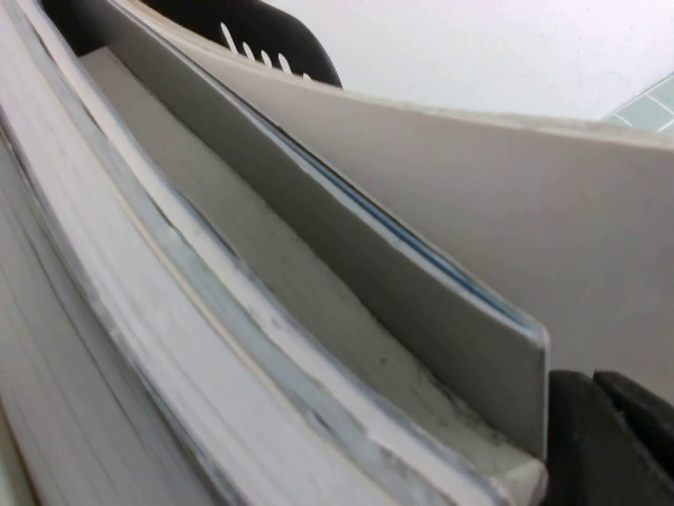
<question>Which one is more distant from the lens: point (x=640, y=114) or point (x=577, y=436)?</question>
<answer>point (x=640, y=114)</answer>
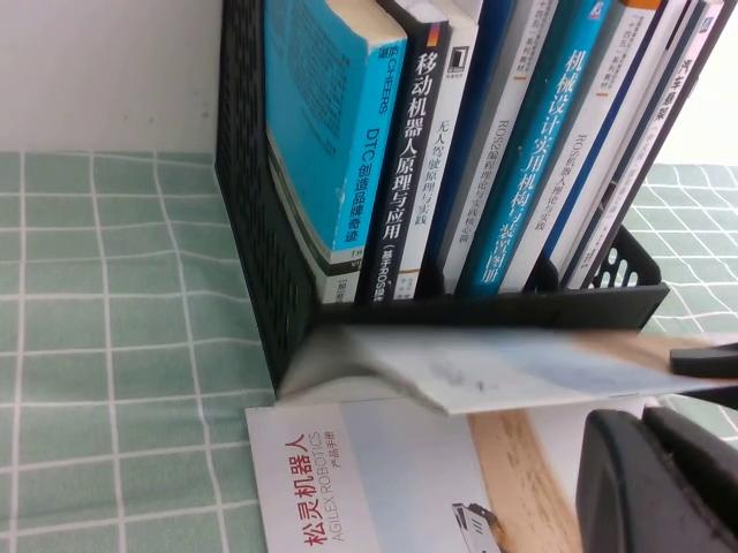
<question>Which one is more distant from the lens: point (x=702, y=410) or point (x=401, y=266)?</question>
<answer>point (x=702, y=410)</answer>
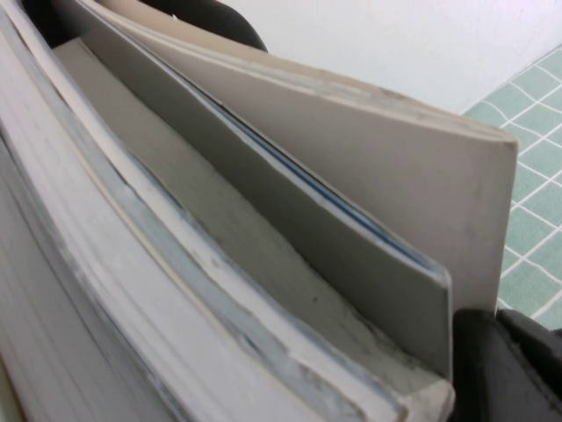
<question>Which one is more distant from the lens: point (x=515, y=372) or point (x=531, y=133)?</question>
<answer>point (x=531, y=133)</answer>
